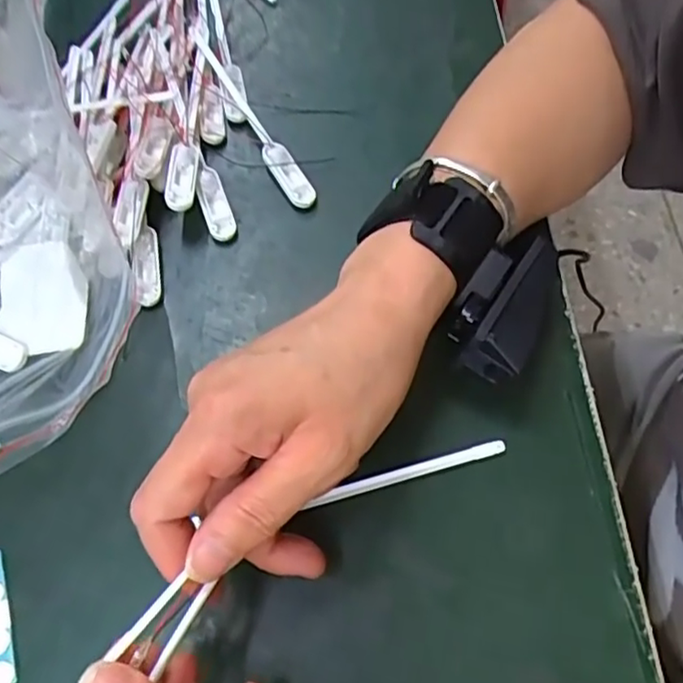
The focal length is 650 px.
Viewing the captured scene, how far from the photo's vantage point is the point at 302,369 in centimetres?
23.3

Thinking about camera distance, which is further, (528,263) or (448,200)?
(528,263)

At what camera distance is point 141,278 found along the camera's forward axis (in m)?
0.338

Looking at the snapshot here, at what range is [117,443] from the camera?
0.311 m

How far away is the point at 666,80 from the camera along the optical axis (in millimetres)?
291

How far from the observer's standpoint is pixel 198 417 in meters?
0.227

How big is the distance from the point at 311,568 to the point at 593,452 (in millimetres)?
140

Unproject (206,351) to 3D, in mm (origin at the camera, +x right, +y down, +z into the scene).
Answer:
(-68, 5, 327)

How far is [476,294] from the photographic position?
0.936ft

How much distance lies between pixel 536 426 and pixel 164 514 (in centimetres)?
17.2

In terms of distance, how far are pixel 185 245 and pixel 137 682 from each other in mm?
219

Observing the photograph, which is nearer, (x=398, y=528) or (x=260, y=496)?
(x=260, y=496)

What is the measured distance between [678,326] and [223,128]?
98.2 cm

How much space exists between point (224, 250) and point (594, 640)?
0.831 feet

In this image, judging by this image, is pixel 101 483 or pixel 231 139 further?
pixel 231 139

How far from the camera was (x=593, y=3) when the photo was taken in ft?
1.060

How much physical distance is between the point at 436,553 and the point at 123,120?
291mm

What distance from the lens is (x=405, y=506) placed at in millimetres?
288

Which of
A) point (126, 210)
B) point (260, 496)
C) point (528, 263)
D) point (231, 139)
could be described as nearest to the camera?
point (260, 496)

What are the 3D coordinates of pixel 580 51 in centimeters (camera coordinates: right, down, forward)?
(11.7, -14.2, 31.9)

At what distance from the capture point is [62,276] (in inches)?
12.53

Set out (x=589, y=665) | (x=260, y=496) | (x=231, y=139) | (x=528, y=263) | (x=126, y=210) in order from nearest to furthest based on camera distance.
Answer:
(x=260, y=496) → (x=589, y=665) → (x=528, y=263) → (x=126, y=210) → (x=231, y=139)

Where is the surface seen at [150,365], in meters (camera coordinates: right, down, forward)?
(-0.096, 0.012, 0.326)
